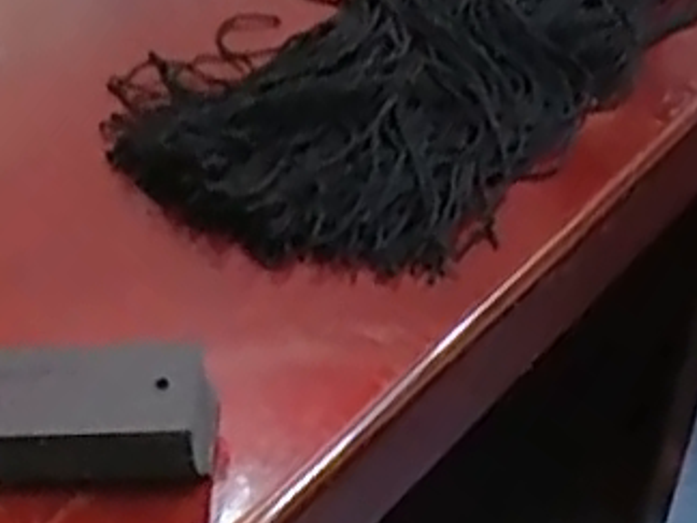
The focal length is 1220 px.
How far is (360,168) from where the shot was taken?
1.293 feet

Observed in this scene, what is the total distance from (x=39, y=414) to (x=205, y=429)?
4.3 centimetres

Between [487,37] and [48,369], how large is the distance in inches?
7.90

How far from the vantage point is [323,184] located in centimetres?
39.0

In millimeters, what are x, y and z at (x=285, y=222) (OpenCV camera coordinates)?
(-20, -12, 387)

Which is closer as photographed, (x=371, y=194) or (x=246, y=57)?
(x=371, y=194)

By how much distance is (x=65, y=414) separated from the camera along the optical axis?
0.317m

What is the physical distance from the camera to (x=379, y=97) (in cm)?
41.2

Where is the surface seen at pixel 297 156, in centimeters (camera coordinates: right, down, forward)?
(-1.6, -3.4, 40.2)

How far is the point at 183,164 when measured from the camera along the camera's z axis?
39.3cm

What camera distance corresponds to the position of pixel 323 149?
1.316 ft

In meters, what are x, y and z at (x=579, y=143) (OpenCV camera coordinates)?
(0.081, -0.041, 0.430)

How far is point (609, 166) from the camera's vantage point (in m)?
0.428

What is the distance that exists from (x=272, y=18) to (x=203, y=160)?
116 mm

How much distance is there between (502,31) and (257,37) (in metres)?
0.097

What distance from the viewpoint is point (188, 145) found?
394mm

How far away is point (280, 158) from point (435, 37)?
74 millimetres

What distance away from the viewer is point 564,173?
1.393 feet

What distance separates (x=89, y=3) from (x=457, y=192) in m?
0.219
